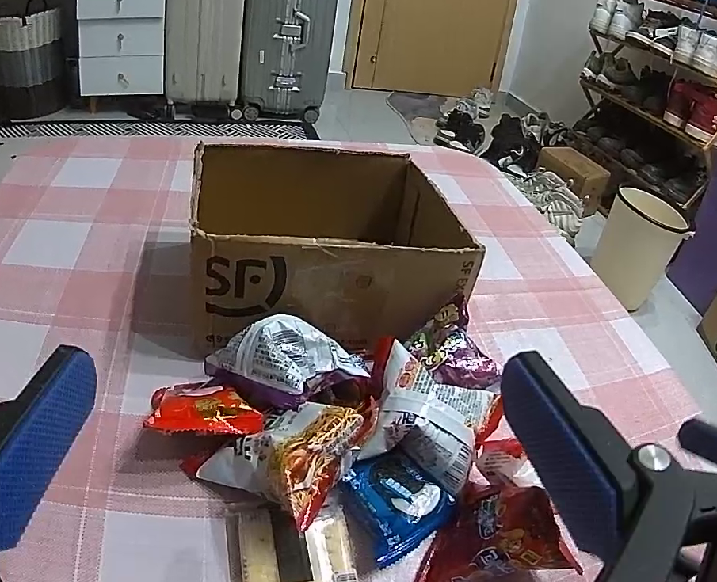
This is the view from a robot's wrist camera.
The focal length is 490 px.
Give me the depth of the blue cookie pack. Measure in centimetres. Round it. Answer in a sentence.
Looking through the camera, the blue cookie pack is about 26 cm away.
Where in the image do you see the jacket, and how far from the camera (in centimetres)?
This photo doesn't show any jacket.
what depth is the point at (325, 511) at
Measure in centimetres. Round it. Answer in a sentence.
From the lens, the point at (325, 511) is about 26 cm away.
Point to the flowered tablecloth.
I'd need a view that shows the flowered tablecloth, and this one doesn't.
Work out how far the pink checked tablecloth near (11, 348) is from the camera's viewpoint. Measure in centimetres. Round it. Answer in a sentence.
In this image, the depth of the pink checked tablecloth near (11, 348) is roughly 30 cm.
